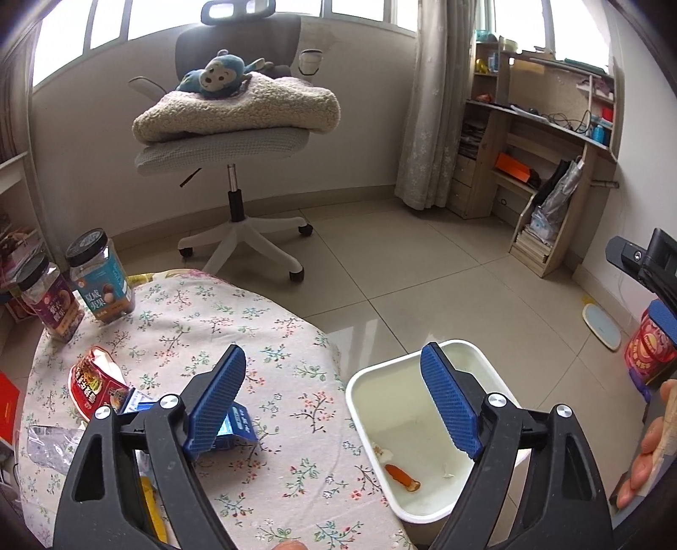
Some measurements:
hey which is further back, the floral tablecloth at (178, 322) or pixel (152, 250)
pixel (152, 250)
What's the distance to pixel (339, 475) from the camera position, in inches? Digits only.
8.7
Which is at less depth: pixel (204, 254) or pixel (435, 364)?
pixel (435, 364)
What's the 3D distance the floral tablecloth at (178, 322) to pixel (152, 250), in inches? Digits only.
36.2
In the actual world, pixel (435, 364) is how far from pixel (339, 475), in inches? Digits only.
8.4
